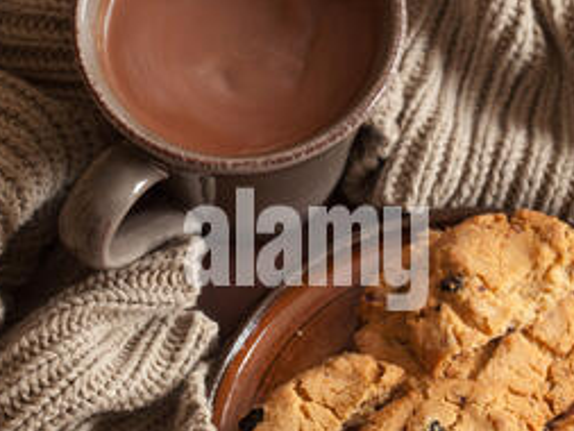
The estimated depth of the mug rim from the camera is 531 millimetres.
The mug handle has a width of 34 millimetres.
Looking through the camera, the cookie at (507, 357) is about 571 millimetres away.
The Euclidean distance from the mug handle at (112, 209) to the gray mug at (178, 166) measures 22 millimetres.
